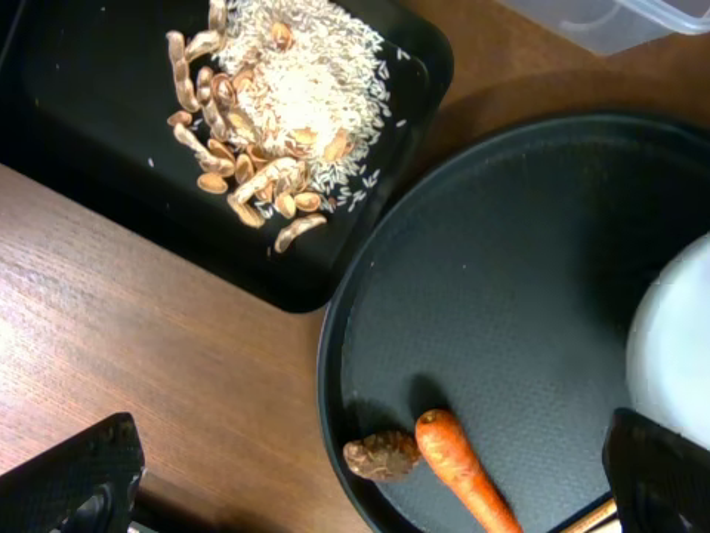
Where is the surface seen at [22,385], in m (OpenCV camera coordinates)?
(-0.240, 0.086, 0.356)

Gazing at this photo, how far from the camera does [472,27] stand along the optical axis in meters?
0.301

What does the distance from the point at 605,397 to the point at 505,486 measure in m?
0.100

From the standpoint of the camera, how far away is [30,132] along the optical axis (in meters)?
0.322

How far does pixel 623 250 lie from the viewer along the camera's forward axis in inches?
12.57

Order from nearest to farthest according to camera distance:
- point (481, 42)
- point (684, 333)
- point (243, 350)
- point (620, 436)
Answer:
point (620, 436)
point (684, 333)
point (481, 42)
point (243, 350)

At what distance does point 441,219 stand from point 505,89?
0.093 metres

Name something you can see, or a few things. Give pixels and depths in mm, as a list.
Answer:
- small brown disc (379, 456): 331 mm
- orange carrot (460, 470): 325 mm
- round black tray (524, 267): 324 mm
- shallow black rectangular tray (21, 104): 319 mm

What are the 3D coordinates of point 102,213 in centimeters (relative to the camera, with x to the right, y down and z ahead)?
(-16.0, -3.3, 31.2)

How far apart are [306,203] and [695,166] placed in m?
0.257

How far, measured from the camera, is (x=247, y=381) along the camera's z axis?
0.349 m

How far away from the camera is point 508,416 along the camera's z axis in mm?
345

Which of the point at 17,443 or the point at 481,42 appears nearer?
the point at 481,42

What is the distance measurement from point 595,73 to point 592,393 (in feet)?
0.723

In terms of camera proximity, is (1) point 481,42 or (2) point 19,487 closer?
(2) point 19,487

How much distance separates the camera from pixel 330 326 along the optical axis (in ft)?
1.055

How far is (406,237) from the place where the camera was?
324mm

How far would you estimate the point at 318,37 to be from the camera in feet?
0.985
